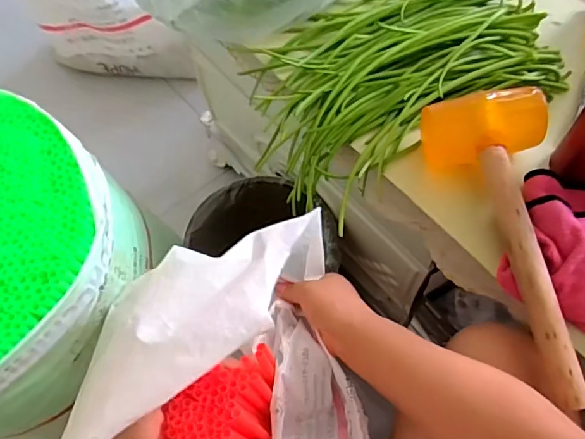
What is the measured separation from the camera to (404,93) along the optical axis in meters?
0.521

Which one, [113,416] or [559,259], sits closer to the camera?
[113,416]

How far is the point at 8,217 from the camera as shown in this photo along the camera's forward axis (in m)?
0.469

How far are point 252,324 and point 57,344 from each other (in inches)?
8.24

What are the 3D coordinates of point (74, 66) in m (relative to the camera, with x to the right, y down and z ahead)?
(-0.517, -0.352, 1.288)

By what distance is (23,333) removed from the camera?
0.417 metres

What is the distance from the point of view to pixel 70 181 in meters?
0.492

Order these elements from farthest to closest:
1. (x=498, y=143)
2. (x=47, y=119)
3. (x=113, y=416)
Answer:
(x=47, y=119) > (x=498, y=143) > (x=113, y=416)

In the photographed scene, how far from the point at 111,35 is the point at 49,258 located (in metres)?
0.893

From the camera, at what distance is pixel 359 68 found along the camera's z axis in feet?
1.788

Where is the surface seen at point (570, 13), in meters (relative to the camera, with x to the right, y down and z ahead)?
(0.362, -0.260, 0.619)

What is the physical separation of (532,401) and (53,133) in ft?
1.665

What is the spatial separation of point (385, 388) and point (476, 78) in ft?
1.153

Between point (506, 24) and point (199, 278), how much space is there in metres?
0.449

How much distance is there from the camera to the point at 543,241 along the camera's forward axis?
412mm

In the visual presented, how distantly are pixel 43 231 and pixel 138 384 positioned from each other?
18.8 cm

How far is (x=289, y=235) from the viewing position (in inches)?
16.53

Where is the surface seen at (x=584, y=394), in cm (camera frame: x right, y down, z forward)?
(23.4, 14.1, 33.7)

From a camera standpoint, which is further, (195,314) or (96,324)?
(96,324)

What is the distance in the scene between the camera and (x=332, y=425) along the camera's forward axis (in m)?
0.432

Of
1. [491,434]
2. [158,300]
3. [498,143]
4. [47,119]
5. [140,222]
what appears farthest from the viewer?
[140,222]

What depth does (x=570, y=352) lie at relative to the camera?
35.2 cm
